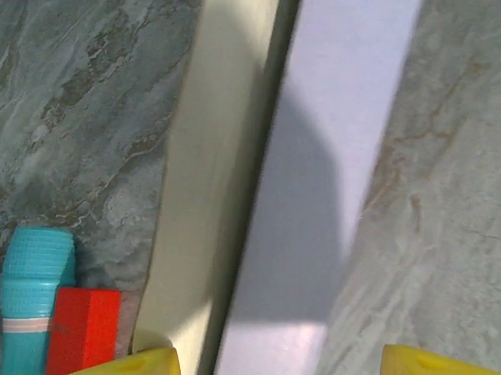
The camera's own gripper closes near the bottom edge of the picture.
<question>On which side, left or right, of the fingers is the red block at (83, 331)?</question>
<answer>left</answer>
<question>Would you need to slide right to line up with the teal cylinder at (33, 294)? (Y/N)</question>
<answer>N</answer>
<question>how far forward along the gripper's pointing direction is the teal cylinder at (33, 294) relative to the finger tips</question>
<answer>12.7 centimeters</answer>
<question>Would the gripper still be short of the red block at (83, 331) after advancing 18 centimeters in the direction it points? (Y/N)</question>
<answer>N</answer>
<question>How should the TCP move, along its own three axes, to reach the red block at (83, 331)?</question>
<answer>left 12.3 centimeters / down 8.9 centimeters / forward 11.3 centimeters</answer>
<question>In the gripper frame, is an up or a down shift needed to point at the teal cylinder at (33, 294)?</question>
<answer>down</answer>
